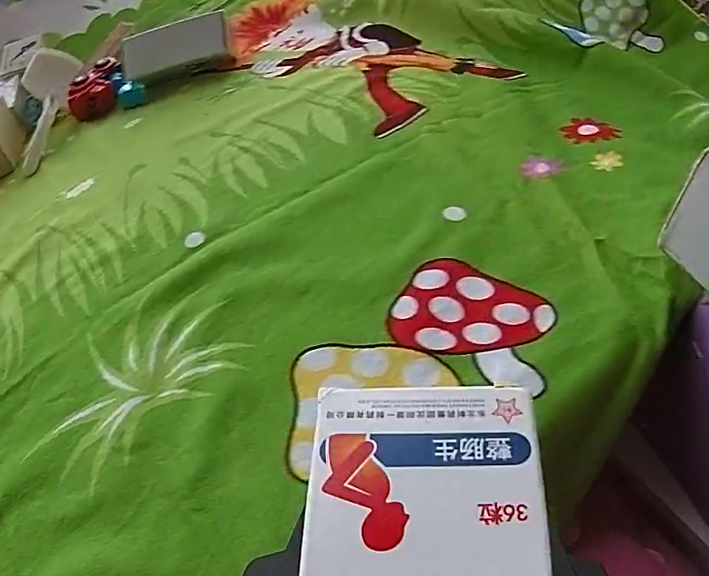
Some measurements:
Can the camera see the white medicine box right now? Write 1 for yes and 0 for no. 1
